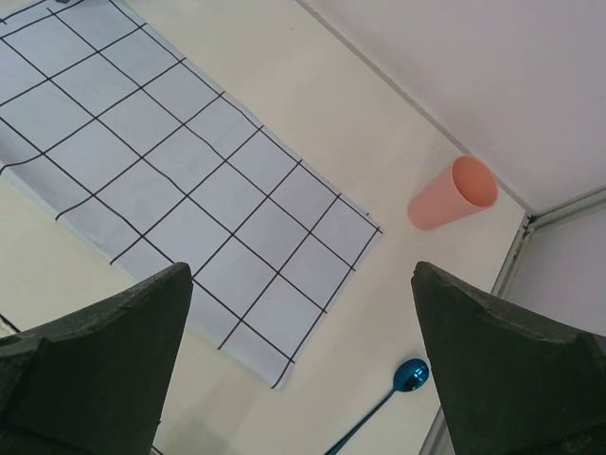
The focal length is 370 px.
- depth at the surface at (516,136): 0.694m.
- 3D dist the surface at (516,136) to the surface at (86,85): 0.731m.
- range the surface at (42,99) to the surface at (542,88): 0.762m.
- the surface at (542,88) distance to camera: 0.614m.
